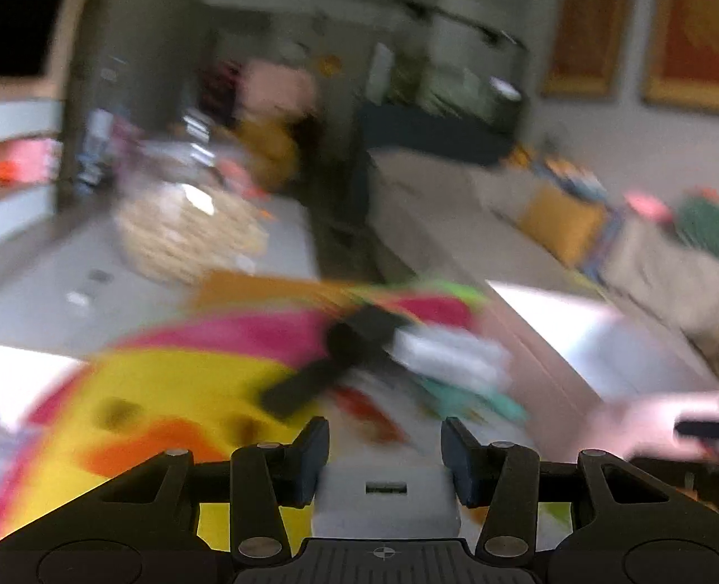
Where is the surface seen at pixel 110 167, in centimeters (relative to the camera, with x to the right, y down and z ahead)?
(-219.8, -112.9, 310.0)

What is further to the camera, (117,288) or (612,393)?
(117,288)

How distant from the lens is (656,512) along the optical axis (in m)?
0.06

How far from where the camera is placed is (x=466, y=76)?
2.50 meters

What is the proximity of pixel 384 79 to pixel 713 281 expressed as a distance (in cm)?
216.4

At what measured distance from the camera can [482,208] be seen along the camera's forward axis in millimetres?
2093

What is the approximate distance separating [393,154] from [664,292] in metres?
1.59

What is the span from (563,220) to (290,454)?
1572 mm

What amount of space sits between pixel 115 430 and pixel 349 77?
15.617 ft

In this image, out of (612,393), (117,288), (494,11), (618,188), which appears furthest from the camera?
(494,11)

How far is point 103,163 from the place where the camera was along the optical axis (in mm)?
2983

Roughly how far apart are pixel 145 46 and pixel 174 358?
403.5cm

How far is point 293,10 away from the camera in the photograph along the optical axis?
3.94m

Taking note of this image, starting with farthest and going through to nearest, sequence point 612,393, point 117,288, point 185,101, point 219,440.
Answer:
point 185,101, point 117,288, point 612,393, point 219,440

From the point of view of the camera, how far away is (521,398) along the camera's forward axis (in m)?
0.32

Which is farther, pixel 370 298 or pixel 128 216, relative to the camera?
pixel 128 216

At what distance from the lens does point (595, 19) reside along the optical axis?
1674mm

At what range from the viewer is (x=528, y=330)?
32.7 centimetres

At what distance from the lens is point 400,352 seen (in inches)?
12.36

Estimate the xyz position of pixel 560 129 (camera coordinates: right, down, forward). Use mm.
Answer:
(1101, -934, 2022)

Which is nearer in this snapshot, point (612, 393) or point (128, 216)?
point (612, 393)

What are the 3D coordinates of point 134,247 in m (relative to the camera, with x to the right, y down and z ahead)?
(-0.394, -0.084, 0.656)

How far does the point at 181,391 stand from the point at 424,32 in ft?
13.07
